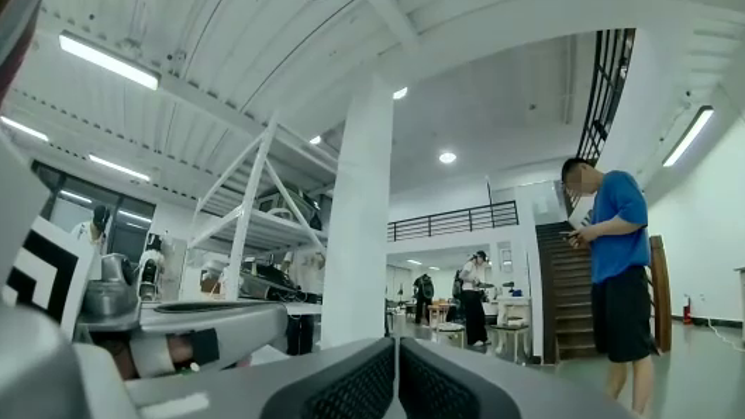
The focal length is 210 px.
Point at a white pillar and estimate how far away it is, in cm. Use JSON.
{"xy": [355, 236], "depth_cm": 100.1}
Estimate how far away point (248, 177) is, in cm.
127.8
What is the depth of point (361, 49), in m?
1.342
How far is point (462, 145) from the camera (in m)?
6.122
